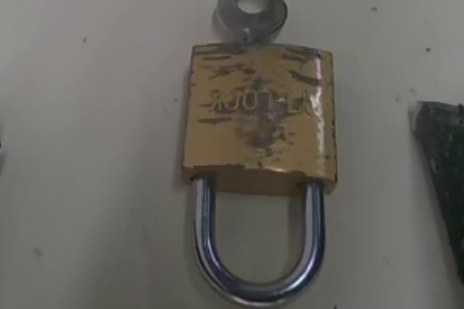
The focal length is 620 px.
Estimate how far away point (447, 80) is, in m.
0.110
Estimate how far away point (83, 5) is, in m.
0.125
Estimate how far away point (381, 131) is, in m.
0.107
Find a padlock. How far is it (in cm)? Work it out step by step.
Position in the image: (260, 120)
Opposite edges: (185, 144), (335, 144)
Apparent span = 335 - 185 = 150 px
Physical span ≈ 2.3 cm
Depth = focal length × physical span / apparent span = 620 × 2.3 / 150 = 9.5 cm
